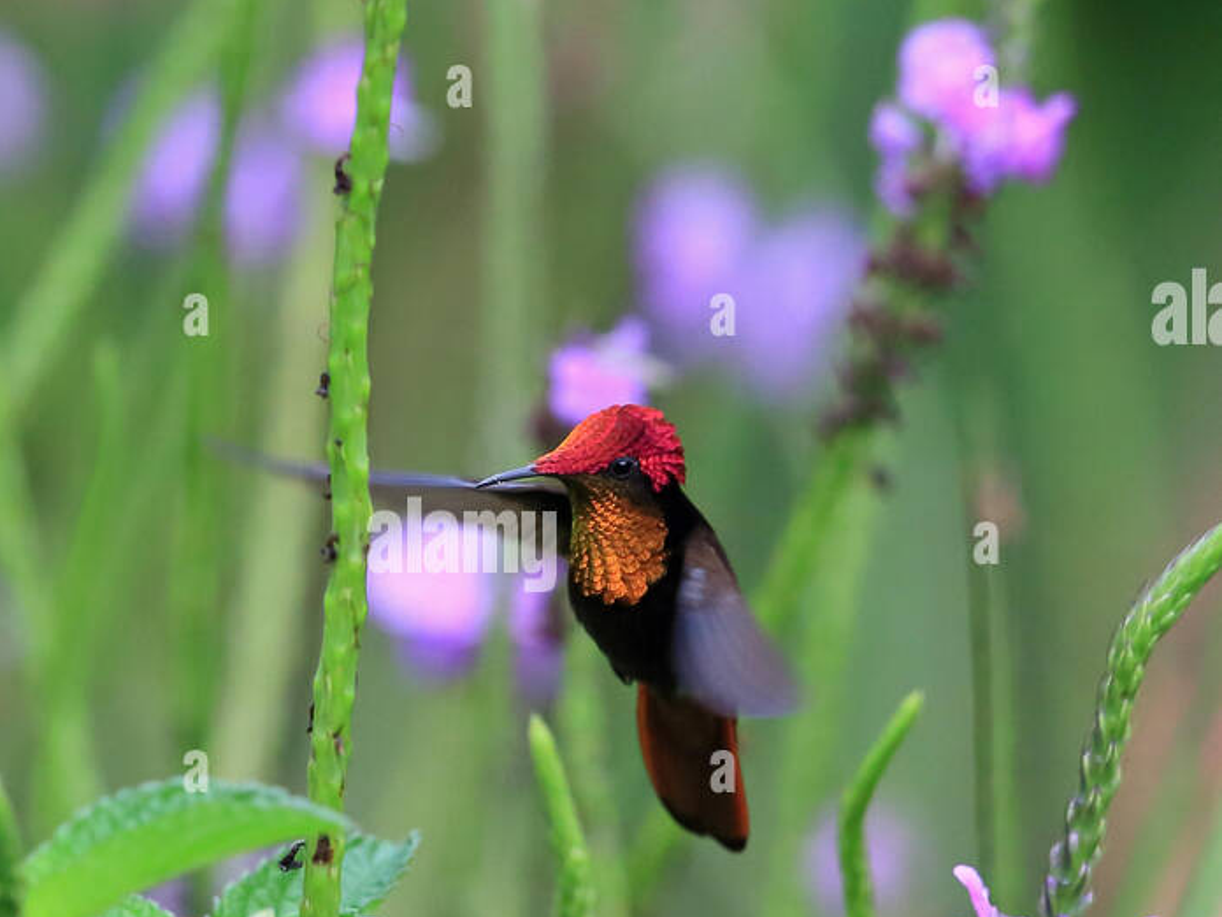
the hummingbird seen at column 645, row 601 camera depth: 64 cm
